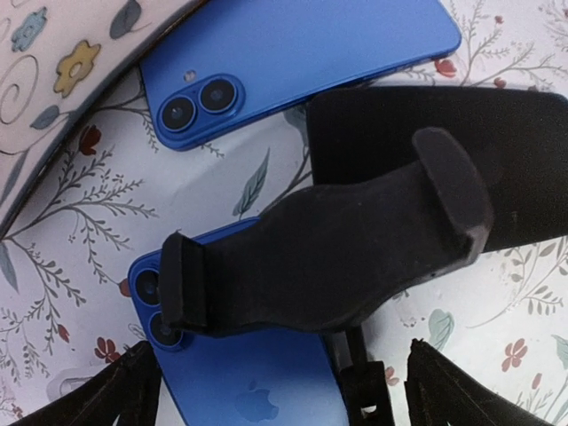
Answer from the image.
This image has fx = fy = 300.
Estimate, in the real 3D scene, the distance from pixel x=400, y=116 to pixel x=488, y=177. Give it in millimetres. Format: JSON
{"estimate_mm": 45}
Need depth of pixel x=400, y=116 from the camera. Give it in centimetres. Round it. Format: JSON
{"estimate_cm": 11}
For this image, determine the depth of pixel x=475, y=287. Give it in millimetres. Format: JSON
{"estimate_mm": 109}
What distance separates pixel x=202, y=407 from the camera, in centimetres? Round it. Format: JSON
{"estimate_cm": 11}
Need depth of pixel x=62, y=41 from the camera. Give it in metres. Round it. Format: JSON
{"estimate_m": 0.12}
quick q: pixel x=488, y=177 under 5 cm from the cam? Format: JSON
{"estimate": false}
